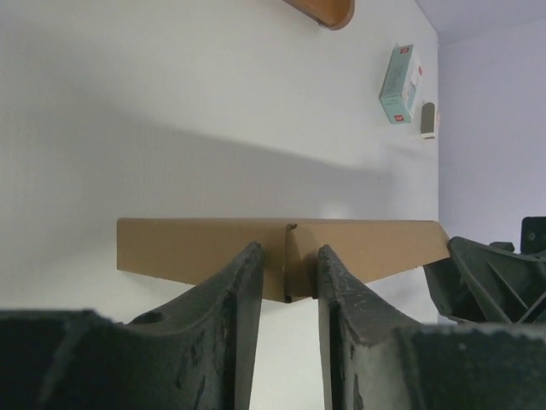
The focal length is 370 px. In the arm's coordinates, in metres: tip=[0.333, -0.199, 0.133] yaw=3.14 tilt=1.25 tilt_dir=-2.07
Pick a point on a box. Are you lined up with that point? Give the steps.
Box: at (191, 248)
Spot straight below the gripper: (289, 250)
Gap right in the picture ~ -0.003 m
Gap up in the picture ~ 0.000 m
Picture right, in the arm's axes = (cos(yaw), sin(yaw)) = (cos(3.14), sin(3.14)) = (-1.000, 0.002)
Picture up, in the arm's axes = (-sin(yaw), cos(yaw)) = (-0.002, -1.000)
Move = gap right * picture right + gap up * picture up = -0.003 * (-1.000, 0.002) + 0.000 * (-0.002, -1.000) = (0.003, 0.000) m
Target = tip + move = (0.333, -0.199) + (0.003, 0.000) = (0.336, -0.199) m
Distance to move = sqrt(0.003**2 + 0.000**2) = 0.003 m
Lined up (within 0.02 m)? 0.003 < 0.02, so yes
